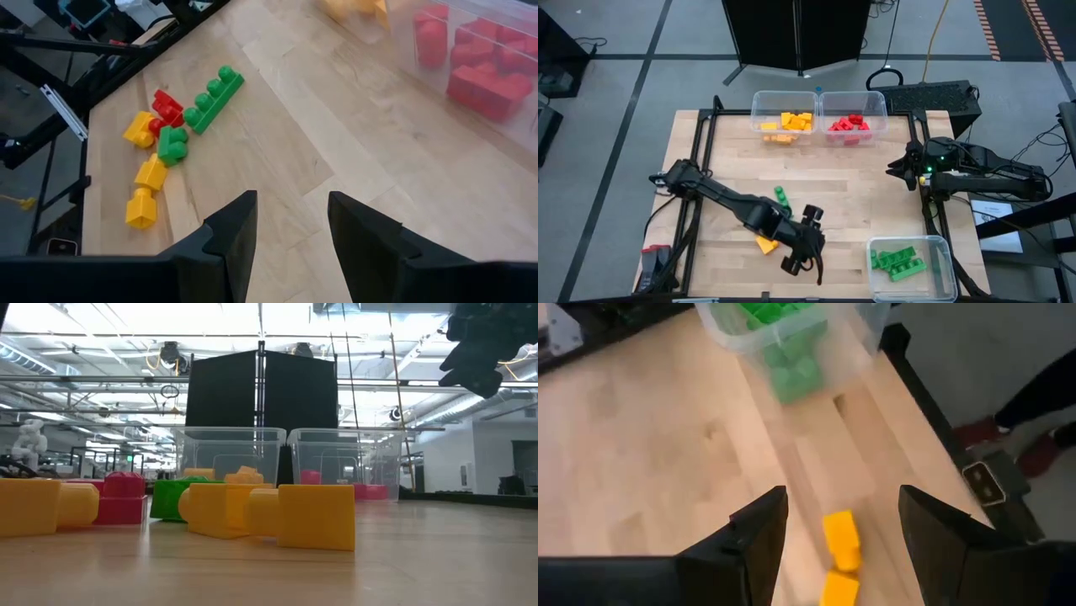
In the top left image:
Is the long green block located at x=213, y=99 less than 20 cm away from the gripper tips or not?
no
